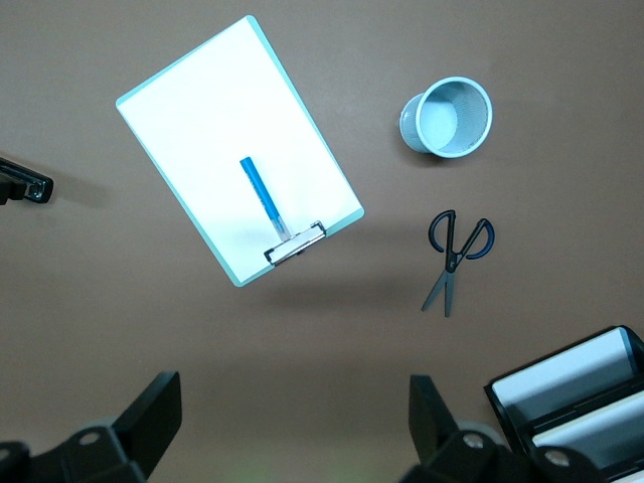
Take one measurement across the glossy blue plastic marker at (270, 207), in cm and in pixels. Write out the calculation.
True span ≈ 12.8 cm
Edge pixels: (244, 158), (287, 239)
Span in pixels = √((287 − 244)² + (239 − 158)²) = 92 px
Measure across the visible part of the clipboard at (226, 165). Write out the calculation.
True span ≈ 22.1 cm
Edge pixels: (177, 198), (308, 113)
Span in pixels = √((308 − 177)² + (198 − 113)²) = 156 px
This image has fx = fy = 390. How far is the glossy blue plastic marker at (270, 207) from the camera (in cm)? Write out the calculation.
Distance = focal length × true span ÷ span in pixels = 390 × 12.8 ÷ 92 = 54.3 cm
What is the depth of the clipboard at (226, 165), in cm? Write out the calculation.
Distance = focal length × true span ÷ span in pixels = 390 × 22.1 ÷ 156 = 55.2 cm
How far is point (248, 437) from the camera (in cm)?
63.8
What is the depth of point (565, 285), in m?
0.594
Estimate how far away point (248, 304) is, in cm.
59.1
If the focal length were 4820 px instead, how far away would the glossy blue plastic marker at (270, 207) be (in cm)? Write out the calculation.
Distance = focal length × true span ÷ span in pixels = 4820 × 12.8 ÷ 92 = 670.6 cm
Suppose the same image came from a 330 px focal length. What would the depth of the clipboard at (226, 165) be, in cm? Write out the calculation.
Distance = focal length × true span ÷ span in pixels = 330 × 22.1 ÷ 156 = 46.8 cm
